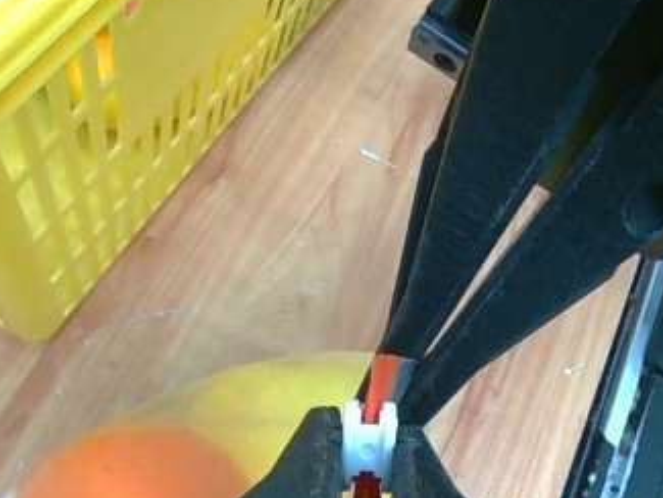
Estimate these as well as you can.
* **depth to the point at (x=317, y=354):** 42.5 cm.
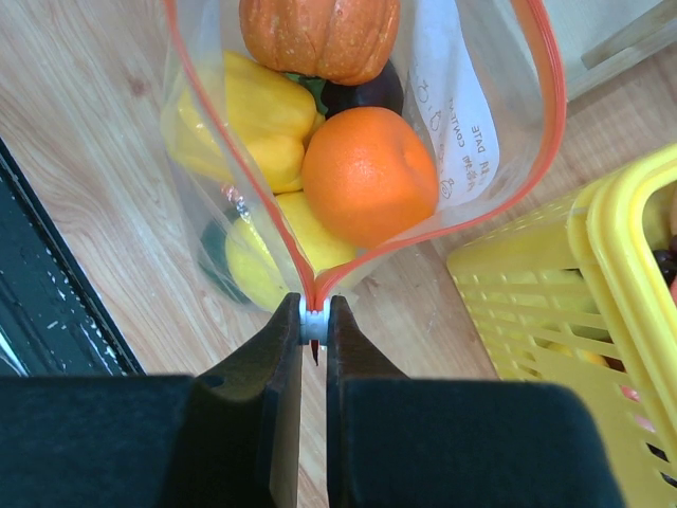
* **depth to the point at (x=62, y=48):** 34.4 cm.
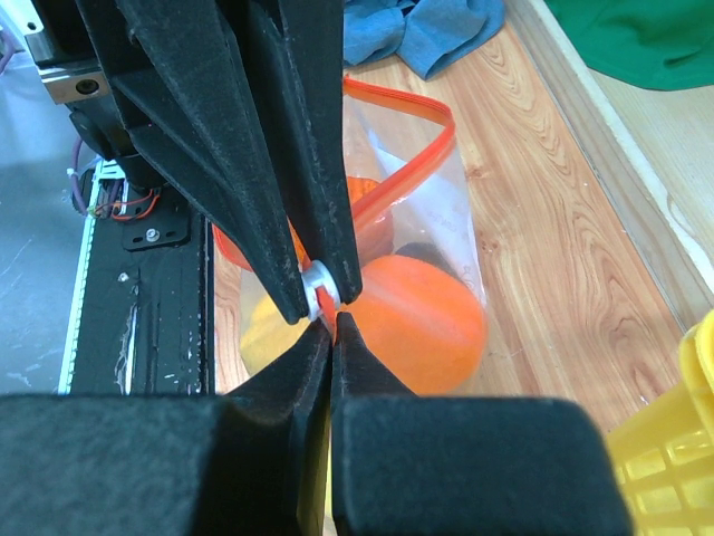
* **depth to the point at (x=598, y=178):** 45.5 cm.
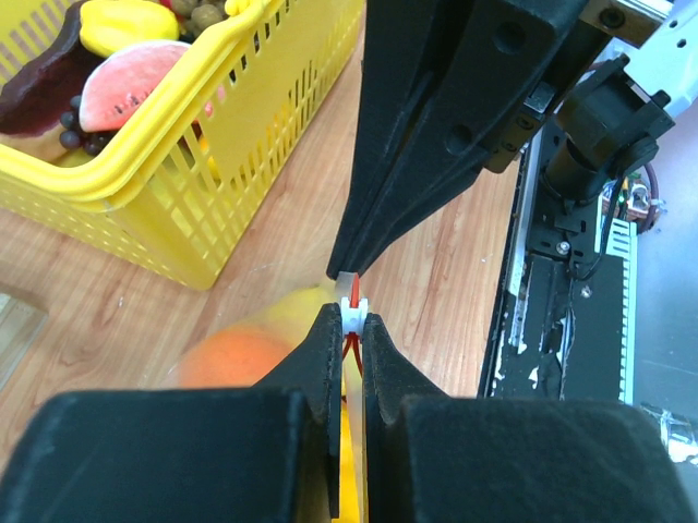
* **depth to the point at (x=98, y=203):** 20.1 cm.
